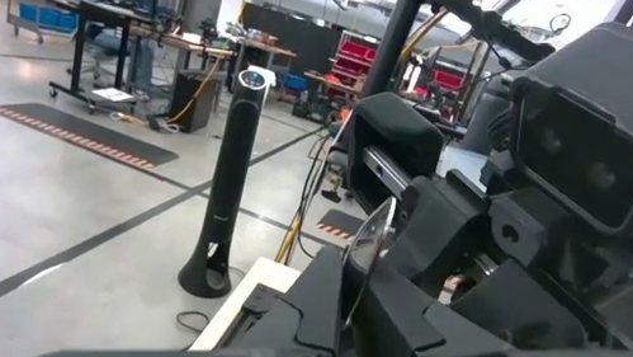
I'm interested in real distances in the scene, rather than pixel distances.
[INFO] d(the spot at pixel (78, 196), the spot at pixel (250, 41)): 347 cm
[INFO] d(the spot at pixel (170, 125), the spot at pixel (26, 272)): 258 cm
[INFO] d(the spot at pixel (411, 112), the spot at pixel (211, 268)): 185 cm
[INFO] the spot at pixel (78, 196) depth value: 234 cm
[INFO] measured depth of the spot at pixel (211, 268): 189 cm
